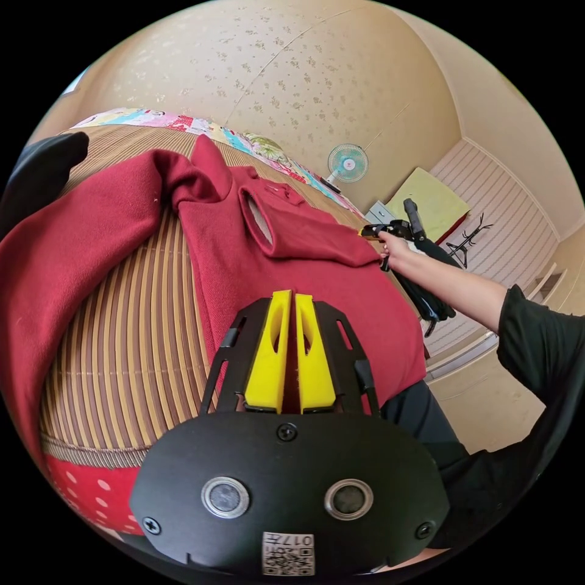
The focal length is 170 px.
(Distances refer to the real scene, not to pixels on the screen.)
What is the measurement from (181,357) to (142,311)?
48 millimetres

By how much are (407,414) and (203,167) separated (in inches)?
26.92

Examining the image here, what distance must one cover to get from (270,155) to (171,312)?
4.243ft

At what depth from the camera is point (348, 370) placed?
0.073 metres

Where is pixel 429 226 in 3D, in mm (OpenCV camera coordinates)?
(1862, -991, 1828)

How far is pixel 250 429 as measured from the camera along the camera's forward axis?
4.5 cm

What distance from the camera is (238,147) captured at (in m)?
0.661

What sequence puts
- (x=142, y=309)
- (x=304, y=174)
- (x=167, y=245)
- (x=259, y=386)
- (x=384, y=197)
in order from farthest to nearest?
(x=384, y=197)
(x=304, y=174)
(x=167, y=245)
(x=142, y=309)
(x=259, y=386)

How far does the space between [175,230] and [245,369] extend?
185mm

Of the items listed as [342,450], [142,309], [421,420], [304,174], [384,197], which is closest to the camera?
[342,450]

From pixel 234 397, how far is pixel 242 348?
2.6 centimetres

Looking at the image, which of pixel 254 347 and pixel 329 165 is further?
pixel 329 165

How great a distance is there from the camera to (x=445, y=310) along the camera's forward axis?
58.2 cm

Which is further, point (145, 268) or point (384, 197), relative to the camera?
point (384, 197)

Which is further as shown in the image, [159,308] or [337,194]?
[337,194]

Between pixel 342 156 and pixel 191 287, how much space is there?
5.975ft

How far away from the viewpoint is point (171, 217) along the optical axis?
169 millimetres

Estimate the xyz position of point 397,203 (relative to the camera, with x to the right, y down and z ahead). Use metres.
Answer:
(1.555, -1.432, 2.099)

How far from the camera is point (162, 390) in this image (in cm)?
8.1

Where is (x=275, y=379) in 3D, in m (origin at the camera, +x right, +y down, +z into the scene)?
(-0.008, 0.035, 0.070)

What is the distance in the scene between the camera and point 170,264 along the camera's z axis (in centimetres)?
13.8

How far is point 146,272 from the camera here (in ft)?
0.386

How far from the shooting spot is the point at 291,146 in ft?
4.185
